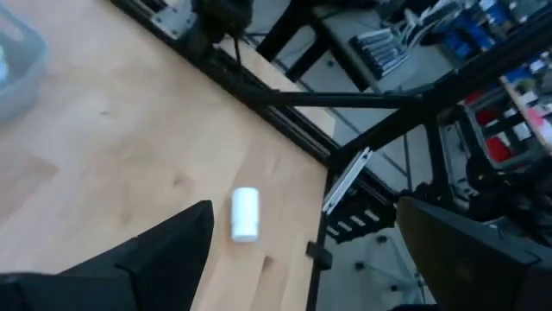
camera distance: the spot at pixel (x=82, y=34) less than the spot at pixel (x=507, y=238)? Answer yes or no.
No
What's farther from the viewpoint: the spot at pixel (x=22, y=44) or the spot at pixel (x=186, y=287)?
The spot at pixel (x=22, y=44)
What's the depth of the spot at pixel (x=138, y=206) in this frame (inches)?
13.2 in
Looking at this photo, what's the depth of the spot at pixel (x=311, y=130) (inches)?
23.7 in
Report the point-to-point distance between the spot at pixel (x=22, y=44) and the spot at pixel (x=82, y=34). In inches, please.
5.0 in
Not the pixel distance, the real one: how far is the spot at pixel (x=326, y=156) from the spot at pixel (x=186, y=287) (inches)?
21.2 in
